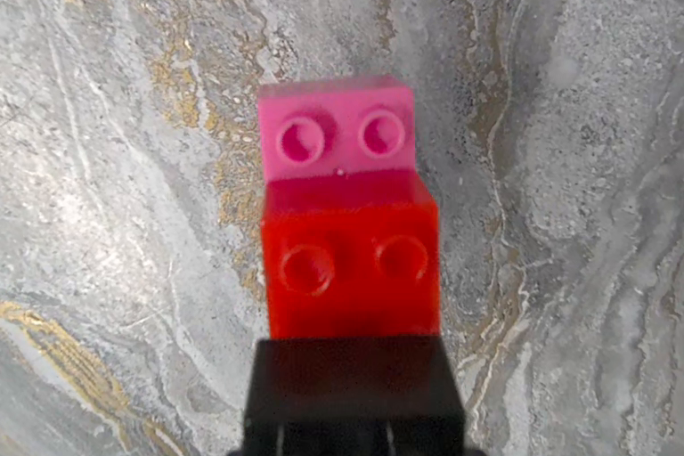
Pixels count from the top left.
The red toy block seen at (347, 230) is approximately 29 mm in width.
In the real scene, the pink block seen at (336, 126) and the red toy block seen at (347, 230) are separated by 20 mm, point to point.
